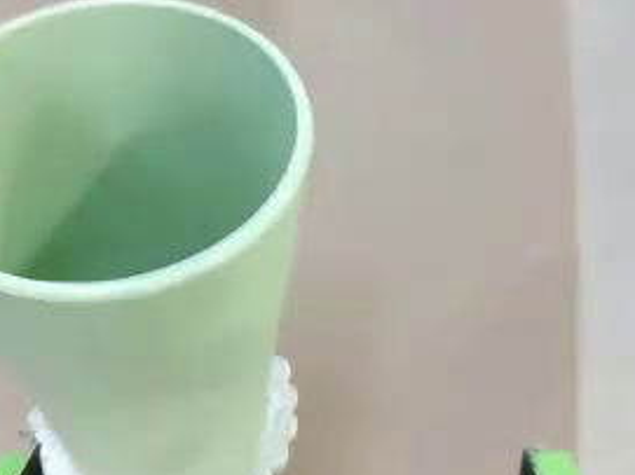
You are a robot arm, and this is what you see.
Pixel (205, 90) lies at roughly 20 cm from the camera.
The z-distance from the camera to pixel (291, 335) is 32 cm.
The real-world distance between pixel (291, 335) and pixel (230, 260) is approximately 18 cm.
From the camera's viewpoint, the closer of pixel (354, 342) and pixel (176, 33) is pixel (176, 33).
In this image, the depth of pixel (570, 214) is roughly 37 cm.
